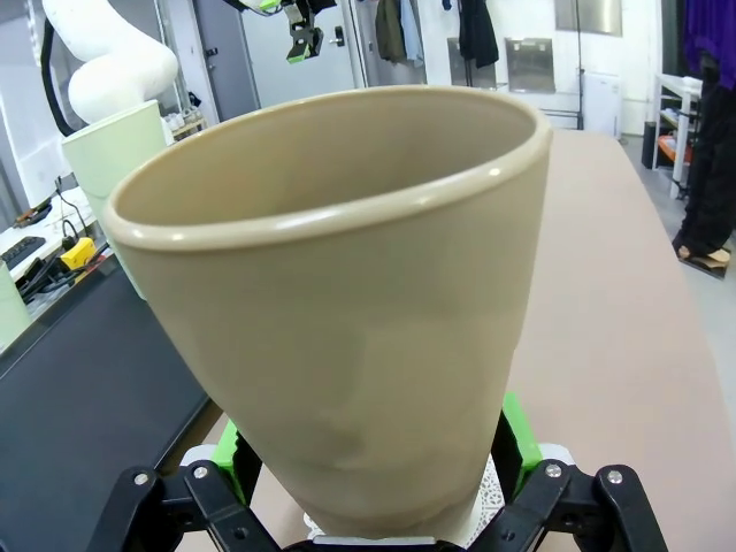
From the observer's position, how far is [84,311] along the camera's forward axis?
0.338 m

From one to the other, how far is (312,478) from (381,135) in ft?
0.286

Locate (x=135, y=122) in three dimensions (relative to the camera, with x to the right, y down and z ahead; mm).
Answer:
(-172, -119, 251)

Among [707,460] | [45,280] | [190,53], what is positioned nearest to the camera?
[707,460]

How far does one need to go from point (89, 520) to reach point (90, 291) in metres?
0.279

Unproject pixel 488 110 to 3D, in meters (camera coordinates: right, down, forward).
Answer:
(0.025, -0.039, 0.084)

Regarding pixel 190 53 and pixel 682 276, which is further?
pixel 190 53

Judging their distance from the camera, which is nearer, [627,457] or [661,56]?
[627,457]

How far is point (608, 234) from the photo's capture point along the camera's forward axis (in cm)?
32.1

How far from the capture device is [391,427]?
0.071 m

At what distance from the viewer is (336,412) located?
0.068 m

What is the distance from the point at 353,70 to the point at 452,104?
3946 mm

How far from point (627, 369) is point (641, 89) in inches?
150.12

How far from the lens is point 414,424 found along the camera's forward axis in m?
0.073

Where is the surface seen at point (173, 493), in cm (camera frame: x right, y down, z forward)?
(-5.1, 5.2, 8.8)

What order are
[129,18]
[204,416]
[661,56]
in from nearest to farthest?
[204,416] < [129,18] < [661,56]

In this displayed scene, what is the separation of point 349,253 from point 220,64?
4.962 meters

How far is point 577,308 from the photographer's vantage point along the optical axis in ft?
0.836

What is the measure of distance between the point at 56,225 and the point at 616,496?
1.186 meters

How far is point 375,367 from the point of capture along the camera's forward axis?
0.207ft

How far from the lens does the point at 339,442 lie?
7.3 centimetres

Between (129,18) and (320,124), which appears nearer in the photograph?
(320,124)

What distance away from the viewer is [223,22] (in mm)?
3632
